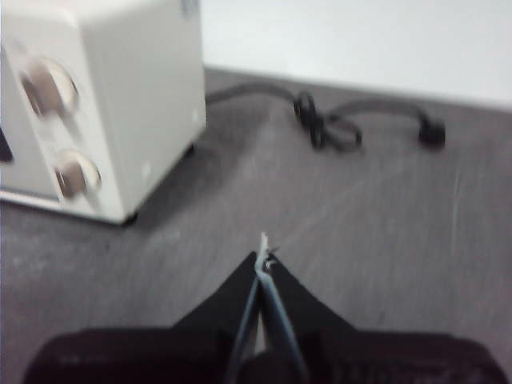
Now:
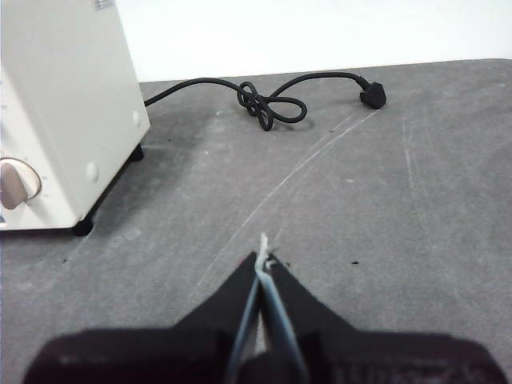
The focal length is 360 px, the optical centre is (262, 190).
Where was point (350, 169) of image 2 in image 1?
[394, 209]
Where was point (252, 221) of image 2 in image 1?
[287, 245]
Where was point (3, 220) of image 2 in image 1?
[58, 200]
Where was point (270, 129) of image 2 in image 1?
[320, 147]
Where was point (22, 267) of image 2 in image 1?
[68, 246]
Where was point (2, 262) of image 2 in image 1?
[51, 237]
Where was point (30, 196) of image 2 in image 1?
[87, 186]
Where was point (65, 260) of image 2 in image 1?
[107, 248]
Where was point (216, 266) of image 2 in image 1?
hidden
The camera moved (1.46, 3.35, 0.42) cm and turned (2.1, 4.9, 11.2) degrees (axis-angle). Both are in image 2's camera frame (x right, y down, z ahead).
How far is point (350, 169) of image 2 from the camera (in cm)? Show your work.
In image 1: (394, 209)
Lens distortion: small
Corrected for the turn = (394, 209) rotated by (-2.1, -4.9, -11.2) degrees = (363, 199)
Shift in y = 199 - 169 = 30 px
Pixels from centre = 199 - 190 = 9 px
Depth = (focal length × move down - pixels from centre × move ahead) / shift = (360 × 3.35 - 9 × 0.42) / 30 = (1206 - 3.78) / 30 = 1202.22 / 30 = 40.1 cm
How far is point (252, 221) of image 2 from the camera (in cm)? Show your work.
In image 1: (287, 245)
Lens distortion: small
Corrected for the turn = (287, 245) rotated by (-2.1, -4.9, -11.2) degrees = (268, 255)
Shift in y = 255 - 221 = 34 px
Pixels from centre = 255 - 190 = 65 px
Depth = (focal length × move down - pixels from centre × move ahead) / shift = (360 × 3.35 - 65 × 0.42) / 34 = (1206 - 27.3) / 34 = 1178.7 / 34 = 34.7 cm
